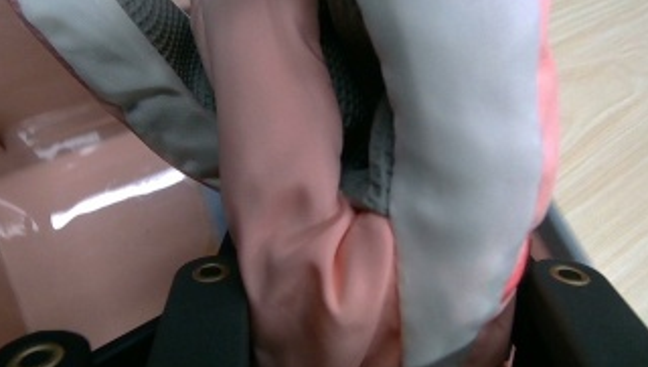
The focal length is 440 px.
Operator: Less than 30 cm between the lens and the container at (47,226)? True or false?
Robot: True
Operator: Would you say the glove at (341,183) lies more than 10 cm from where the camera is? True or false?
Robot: False
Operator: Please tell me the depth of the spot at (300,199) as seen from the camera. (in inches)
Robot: It's about 2.5 in away.
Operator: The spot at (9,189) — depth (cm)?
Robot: It's roughly 19.4 cm from the lens.
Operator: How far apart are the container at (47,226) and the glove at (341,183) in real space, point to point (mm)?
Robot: About 178 mm, straight-line.
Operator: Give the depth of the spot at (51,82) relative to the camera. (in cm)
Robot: Depth: 18.1 cm.
